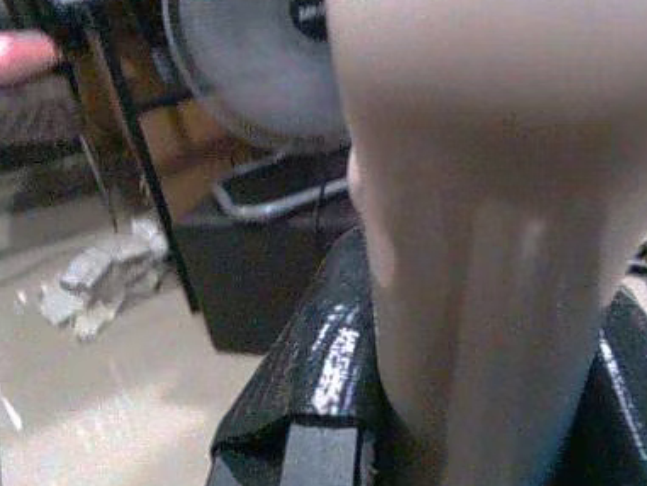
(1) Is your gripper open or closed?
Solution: It looks at least partly open, with its black jaws apart on either side of a pale object, though whether it is gripping that object is unclear.
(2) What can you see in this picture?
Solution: A blurry, pale beige object fills much of the right side between shiny black pieces, with a round fan, a dark box-like object and a pile of crumpled white material on a light floor behind.
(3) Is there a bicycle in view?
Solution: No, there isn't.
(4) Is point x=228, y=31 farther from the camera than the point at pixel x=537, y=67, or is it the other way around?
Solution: Point x=228, y=31 lies farther out.
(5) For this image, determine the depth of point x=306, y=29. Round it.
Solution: Estimated at 98cm.
